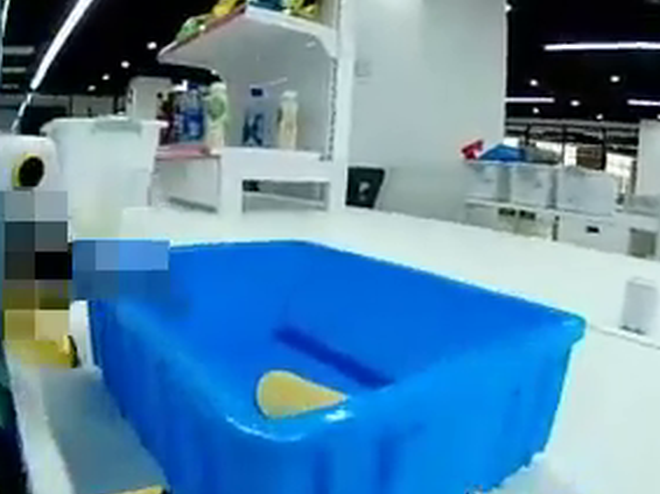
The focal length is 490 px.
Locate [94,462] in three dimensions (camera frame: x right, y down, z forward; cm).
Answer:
(-10.7, 9.7, 18.8)

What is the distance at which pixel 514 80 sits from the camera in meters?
5.401

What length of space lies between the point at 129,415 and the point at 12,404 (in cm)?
9.9

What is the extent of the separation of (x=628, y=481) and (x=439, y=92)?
310.0cm

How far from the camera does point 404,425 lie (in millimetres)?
126

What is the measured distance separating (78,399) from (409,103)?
9.599ft

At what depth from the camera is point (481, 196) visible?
9.110ft

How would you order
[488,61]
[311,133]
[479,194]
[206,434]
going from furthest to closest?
1. [488,61]
2. [479,194]
3. [311,133]
4. [206,434]

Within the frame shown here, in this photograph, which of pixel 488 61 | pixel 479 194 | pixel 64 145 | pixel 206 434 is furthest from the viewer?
pixel 488 61

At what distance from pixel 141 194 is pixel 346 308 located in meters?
1.015

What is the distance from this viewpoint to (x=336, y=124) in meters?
1.334

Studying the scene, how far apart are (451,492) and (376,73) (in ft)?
10.445

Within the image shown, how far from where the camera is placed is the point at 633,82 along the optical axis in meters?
5.063

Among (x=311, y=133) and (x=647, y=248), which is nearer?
(x=311, y=133)

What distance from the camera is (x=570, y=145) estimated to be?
17.613 feet

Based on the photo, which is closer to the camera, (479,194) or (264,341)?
(264,341)

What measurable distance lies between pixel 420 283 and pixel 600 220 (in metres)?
2.303

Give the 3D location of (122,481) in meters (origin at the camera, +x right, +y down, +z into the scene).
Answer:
(-0.088, 0.099, 0.178)

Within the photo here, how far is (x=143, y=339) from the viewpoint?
6.43 inches

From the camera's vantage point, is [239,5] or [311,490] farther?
[239,5]

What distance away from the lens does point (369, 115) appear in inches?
123.71

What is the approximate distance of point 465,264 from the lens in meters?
0.713

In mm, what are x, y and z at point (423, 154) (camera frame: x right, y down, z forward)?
(578, -573, 2975)
